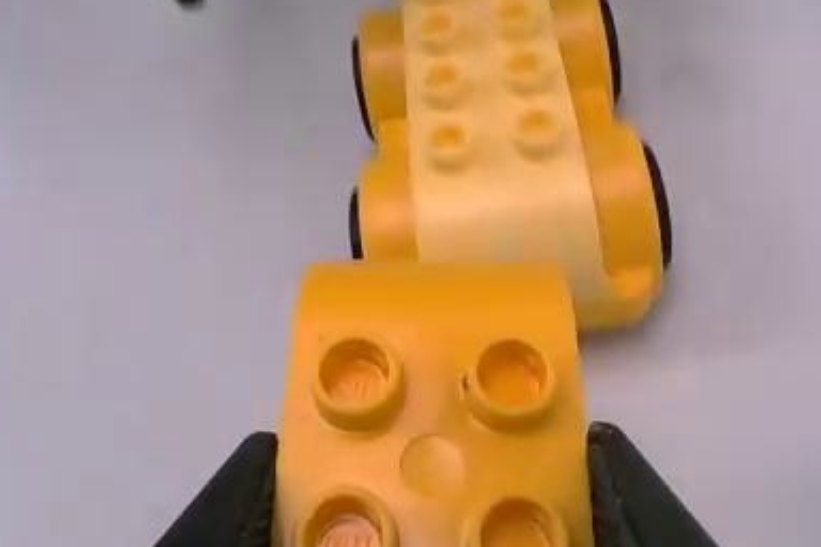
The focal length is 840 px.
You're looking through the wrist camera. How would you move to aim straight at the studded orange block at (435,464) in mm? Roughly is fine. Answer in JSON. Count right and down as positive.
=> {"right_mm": 0, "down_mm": -11}
